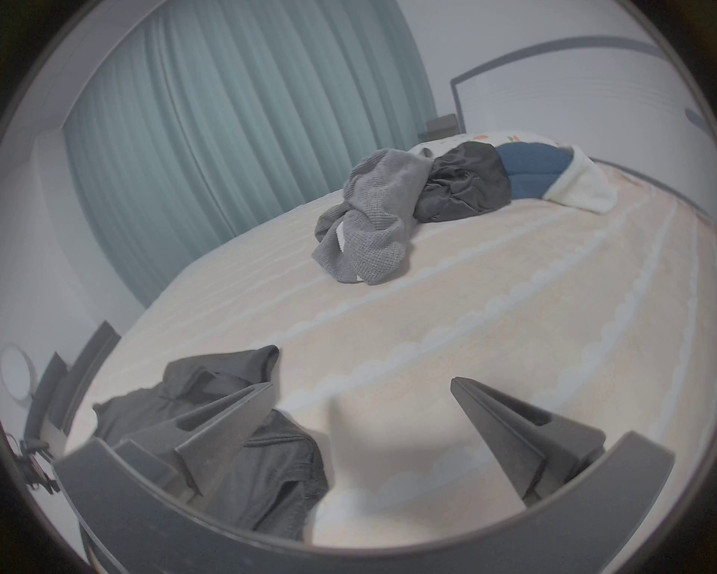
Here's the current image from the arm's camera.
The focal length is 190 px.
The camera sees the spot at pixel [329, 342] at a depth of 163 millimeters.
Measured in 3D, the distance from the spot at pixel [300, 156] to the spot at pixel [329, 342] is 1348 millimeters.
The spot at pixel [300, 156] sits 1095 millimeters from the camera.
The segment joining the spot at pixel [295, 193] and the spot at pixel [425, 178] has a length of 1194 millimeters.
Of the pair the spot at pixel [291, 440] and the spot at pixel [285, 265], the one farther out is the spot at pixel [285, 265].
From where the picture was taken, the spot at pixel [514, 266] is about 156 millimeters away.
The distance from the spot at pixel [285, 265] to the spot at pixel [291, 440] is 287 millimeters.
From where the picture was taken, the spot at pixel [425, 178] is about 269 millimeters away.
